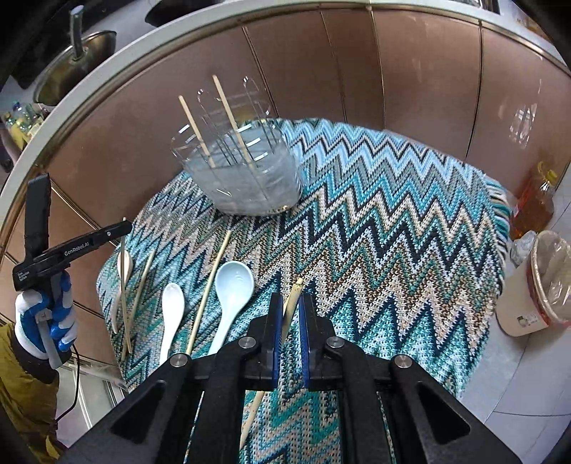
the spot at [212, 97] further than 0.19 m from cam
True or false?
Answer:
true
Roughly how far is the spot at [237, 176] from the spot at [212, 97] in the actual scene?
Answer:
0.343 m
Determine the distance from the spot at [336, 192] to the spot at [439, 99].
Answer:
0.797 m
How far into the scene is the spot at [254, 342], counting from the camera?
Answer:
0.074 m
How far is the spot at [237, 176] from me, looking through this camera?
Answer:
0.236 m
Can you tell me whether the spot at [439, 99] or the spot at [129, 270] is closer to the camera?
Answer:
the spot at [129, 270]
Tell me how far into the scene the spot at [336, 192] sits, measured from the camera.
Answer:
0.286 m
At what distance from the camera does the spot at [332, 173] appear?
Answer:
0.311 m
